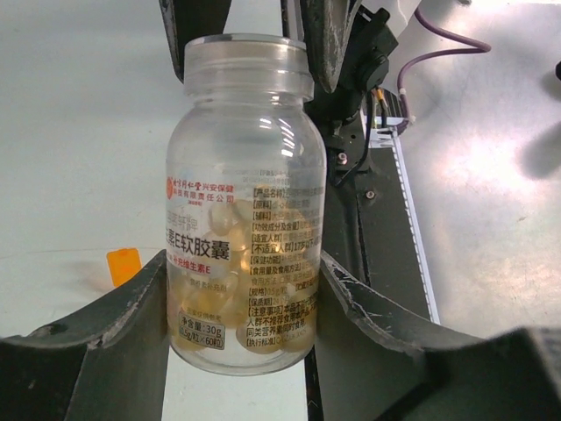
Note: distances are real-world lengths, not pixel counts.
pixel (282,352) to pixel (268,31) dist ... 55.1 centimeters
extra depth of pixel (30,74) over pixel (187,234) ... 36.3 centimeters
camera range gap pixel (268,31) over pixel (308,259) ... 45.3 centimeters
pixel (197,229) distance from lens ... 10.3 centimeters
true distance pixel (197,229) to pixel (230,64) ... 4.5 centimeters
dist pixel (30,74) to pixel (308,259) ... 52.6 centimeters
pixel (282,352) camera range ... 10.9 centimeters
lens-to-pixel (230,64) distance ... 9.9 centimeters
